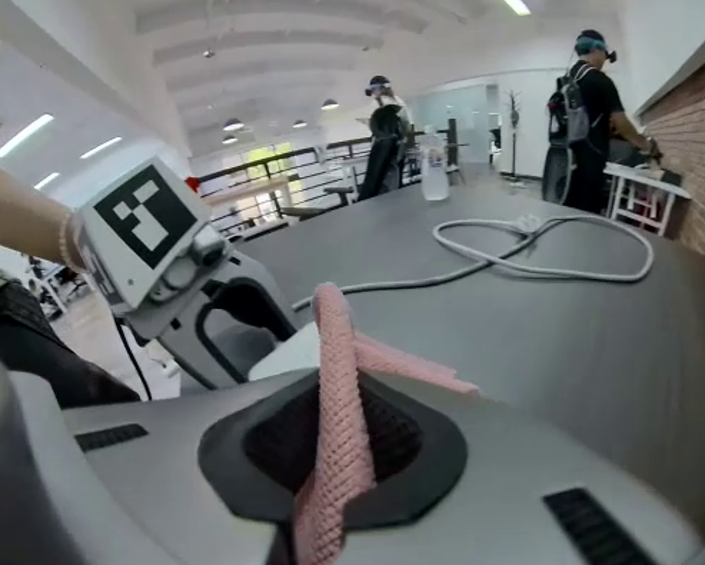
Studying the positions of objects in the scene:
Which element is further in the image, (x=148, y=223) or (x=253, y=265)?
(x=253, y=265)

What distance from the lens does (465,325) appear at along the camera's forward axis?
0.21 metres

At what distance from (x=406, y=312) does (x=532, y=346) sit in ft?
0.43

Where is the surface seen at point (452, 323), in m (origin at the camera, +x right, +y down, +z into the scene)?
(0.103, 0.044, 0.214)

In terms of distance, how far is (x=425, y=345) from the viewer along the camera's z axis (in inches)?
7.85

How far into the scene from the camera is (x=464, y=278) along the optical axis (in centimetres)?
27.0

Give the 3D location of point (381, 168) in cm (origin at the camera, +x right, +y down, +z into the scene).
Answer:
(14.9, -56.9, 98.6)

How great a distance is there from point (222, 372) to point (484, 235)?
42.3cm

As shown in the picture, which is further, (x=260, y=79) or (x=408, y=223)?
(x=260, y=79)

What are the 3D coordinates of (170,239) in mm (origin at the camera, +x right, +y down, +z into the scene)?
(-123, -27, 116)

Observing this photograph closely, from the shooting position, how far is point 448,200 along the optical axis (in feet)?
1.77

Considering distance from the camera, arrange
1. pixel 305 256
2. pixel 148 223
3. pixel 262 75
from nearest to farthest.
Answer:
pixel 148 223
pixel 305 256
pixel 262 75

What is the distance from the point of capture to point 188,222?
0.13 m

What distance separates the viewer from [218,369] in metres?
0.14

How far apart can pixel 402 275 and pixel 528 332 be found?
16.7 centimetres

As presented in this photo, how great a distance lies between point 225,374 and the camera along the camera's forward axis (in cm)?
14.7

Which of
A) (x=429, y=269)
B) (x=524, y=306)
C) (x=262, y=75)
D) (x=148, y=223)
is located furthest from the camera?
(x=262, y=75)

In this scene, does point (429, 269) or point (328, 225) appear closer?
point (429, 269)

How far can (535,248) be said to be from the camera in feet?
0.96

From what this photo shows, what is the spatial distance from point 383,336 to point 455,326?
74mm

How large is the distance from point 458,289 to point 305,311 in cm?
19.1

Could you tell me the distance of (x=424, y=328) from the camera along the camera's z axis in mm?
217

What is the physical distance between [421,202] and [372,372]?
563mm
